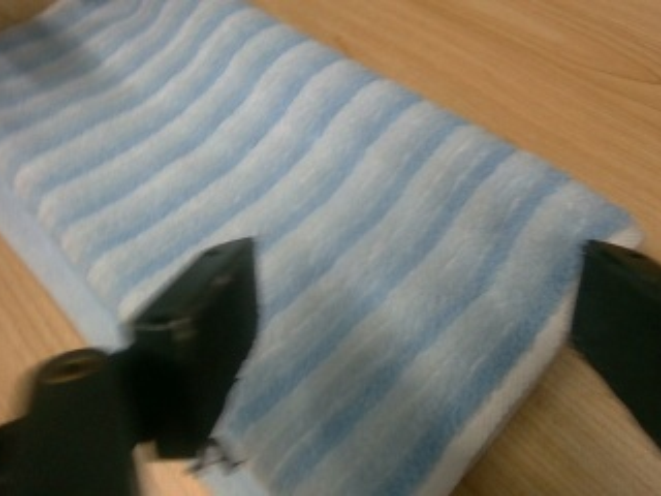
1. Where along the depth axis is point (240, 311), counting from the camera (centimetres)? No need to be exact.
About 8 centimetres.
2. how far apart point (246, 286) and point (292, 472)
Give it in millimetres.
About 50 millimetres.
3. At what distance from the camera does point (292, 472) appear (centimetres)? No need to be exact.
About 11 centimetres.
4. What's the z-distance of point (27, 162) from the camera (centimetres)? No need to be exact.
About 18 centimetres.
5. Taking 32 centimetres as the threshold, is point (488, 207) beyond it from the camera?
No.
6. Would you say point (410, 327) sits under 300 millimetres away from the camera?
Yes.
